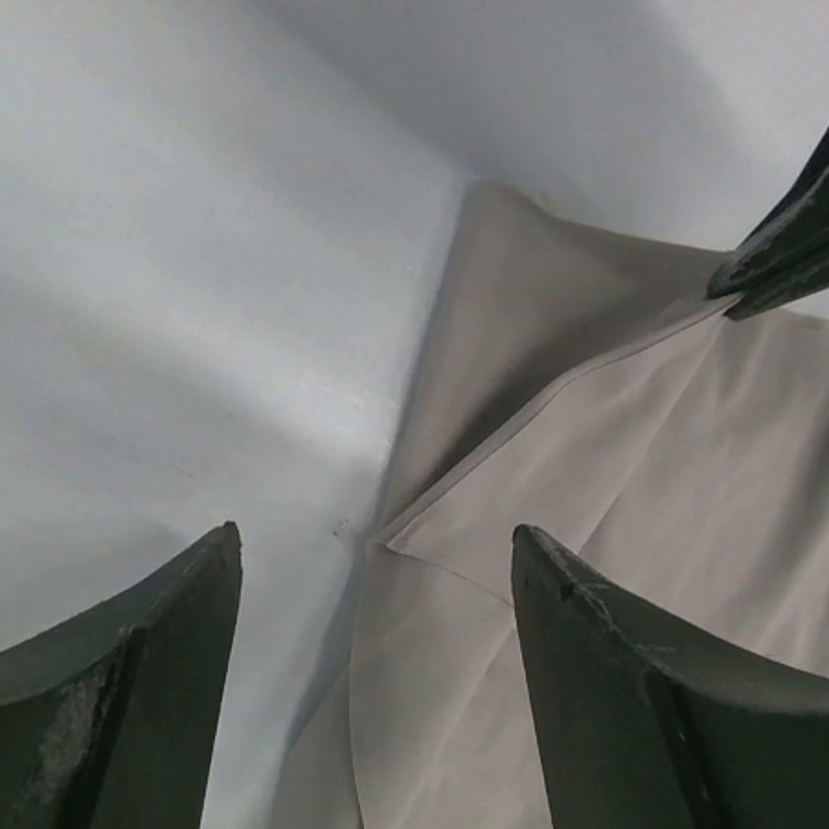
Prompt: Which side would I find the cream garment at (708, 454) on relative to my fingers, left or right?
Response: right

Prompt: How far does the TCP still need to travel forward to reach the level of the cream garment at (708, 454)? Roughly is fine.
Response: 6 cm

